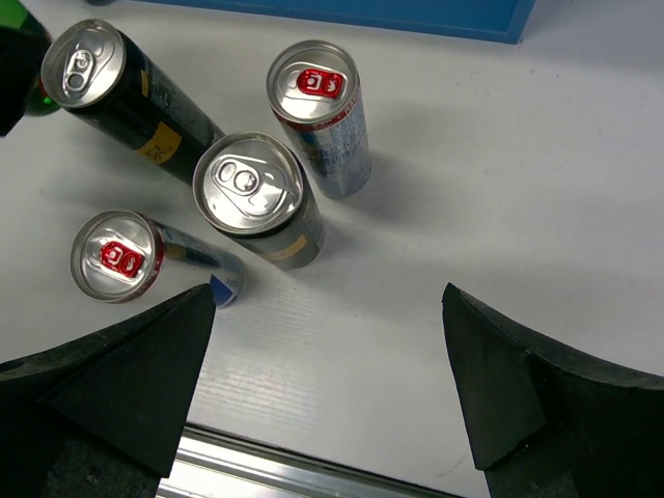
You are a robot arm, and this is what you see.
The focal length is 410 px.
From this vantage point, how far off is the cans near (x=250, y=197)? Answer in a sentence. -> From the viewpoint of this photo, the cans near (x=250, y=197) is 20 cm away.
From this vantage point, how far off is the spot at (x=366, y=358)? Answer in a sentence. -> From the viewpoint of this photo, the spot at (x=366, y=358) is 32 cm away.
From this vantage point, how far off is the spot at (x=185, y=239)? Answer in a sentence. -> From the viewpoint of this photo, the spot at (x=185, y=239) is 26 cm away.
